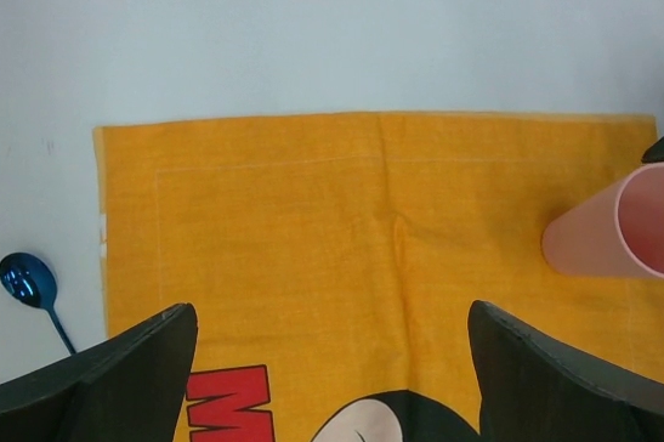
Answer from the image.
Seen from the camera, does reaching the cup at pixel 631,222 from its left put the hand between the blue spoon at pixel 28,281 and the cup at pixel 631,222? Yes.
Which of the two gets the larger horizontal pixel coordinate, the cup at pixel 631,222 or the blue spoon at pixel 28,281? The cup.
